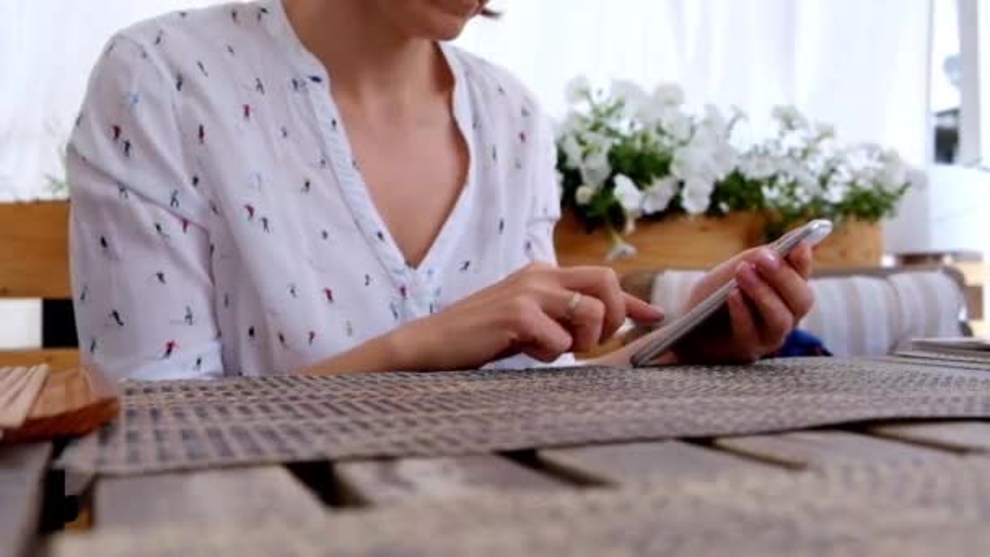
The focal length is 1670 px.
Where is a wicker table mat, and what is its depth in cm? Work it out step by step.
Location: (503, 411)
Endpoints: (67, 450), (985, 385)
Size in the image = √((985 − 67)² + (450 − 385)²) = 920 px
Physical size ≈ 48.7 cm
Depth = focal length × physical size ÷ size in the image = 1670 × 48.7 ÷ 920 = 88.4 cm
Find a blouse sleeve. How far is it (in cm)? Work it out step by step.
Location: (139, 228)
Endpoints: (119, 36), (155, 378)
Size in the image = √((155 − 119)² + (378 − 36)²) = 344 px
Physical size ≈ 25.4 cm
Depth = focal length × physical size ÷ size in the image = 1670 × 25.4 ÷ 344 = 123.3 cm
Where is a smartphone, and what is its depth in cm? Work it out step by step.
Location: (723, 293)
Endpoints: (632, 364), (827, 220)
Size in the image = √((827 − 632)² + (364 − 220)²) = 242 px
Physical size ≈ 16.1 cm
Depth = focal length × physical size ÷ size in the image = 1670 × 16.1 ÷ 242 = 111.1 cm
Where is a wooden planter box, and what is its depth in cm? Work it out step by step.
Location: (707, 245)
Endpoints: (557, 245), (880, 241)
Size in the image = √((880 − 557)² + (245 − 241)²) = 323 px
Physical size ≈ 37.6 cm
Depth = focal length × physical size ÷ size in the image = 1670 × 37.6 ÷ 323 = 194.4 cm
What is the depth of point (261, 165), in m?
1.315
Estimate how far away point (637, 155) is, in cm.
185.9
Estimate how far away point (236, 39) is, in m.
1.364
